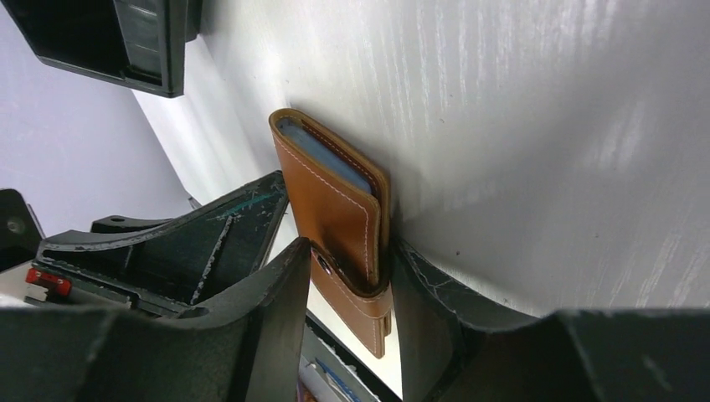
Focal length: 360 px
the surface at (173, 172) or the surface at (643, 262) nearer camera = the surface at (643, 262)
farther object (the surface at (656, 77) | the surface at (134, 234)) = the surface at (134, 234)
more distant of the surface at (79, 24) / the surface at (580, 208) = the surface at (79, 24)
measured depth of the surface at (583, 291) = 3.5 inches
